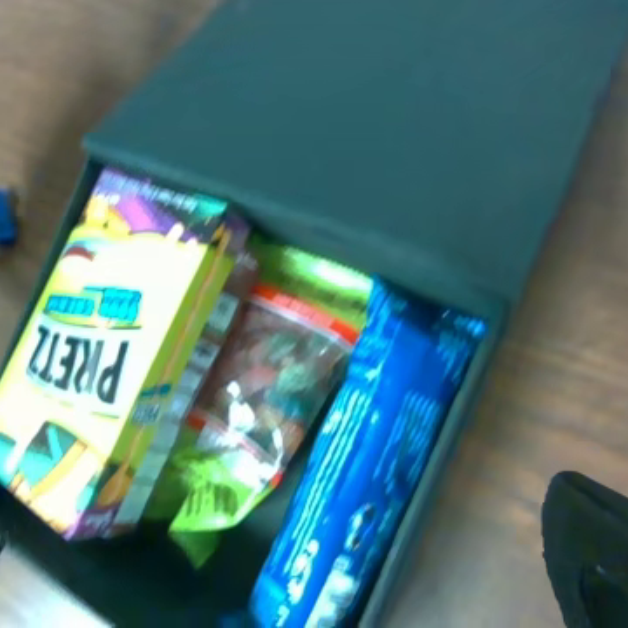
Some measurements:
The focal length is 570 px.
Measured against the claw, the box near x=379, y=121 lies right.
Measured along the approach axis, the fingertips are short of the box near x=379, y=121 by 7 inches.
The vertical component of the box near x=379, y=121's offset from the gripper axis, in the wrist image, is 2 inches up.
To reach the blue packet near x=417, y=342, the hand has to go right.
